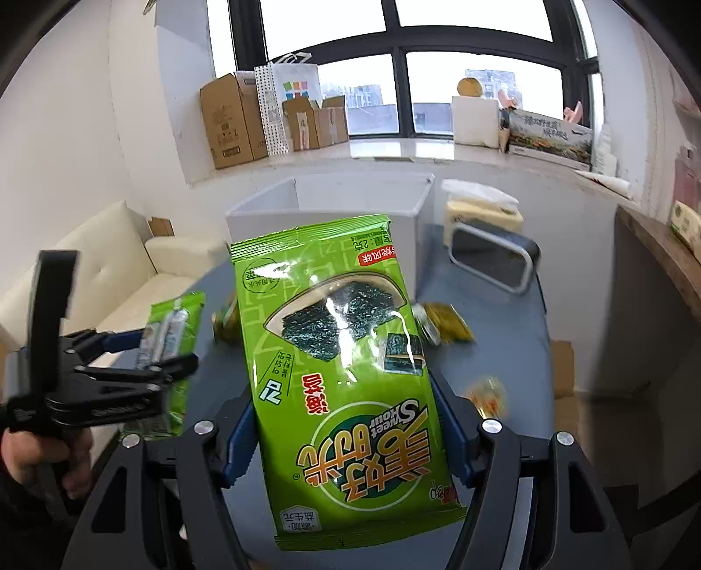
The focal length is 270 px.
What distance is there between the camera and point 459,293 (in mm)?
340

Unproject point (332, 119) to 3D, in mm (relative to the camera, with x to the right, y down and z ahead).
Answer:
(-51, -696, 850)

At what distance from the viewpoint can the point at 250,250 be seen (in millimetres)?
118

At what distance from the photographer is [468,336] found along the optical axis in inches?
10.44

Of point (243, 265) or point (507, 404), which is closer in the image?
point (243, 265)

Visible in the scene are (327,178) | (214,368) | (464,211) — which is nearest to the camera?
(214,368)

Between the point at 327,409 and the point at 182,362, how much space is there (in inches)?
5.73

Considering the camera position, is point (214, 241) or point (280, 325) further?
point (214, 241)

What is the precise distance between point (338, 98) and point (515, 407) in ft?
3.85

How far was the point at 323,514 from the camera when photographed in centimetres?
7.5

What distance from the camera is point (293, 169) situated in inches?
25.87

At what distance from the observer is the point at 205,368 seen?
0.29m

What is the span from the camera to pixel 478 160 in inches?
19.29

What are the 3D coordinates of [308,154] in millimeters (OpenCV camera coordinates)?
(-117, -469, 754)

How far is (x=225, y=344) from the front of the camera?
12.45 inches

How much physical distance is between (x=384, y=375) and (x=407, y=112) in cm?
115.7

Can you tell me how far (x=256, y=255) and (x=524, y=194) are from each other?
0.59 meters

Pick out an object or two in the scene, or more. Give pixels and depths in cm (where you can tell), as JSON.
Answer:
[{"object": "cream sofa", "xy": [127, 259], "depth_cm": 98.0}, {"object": "large dark-framed window", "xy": [394, 66]}, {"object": "blue table", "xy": [504, 307], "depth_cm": 30.6}]
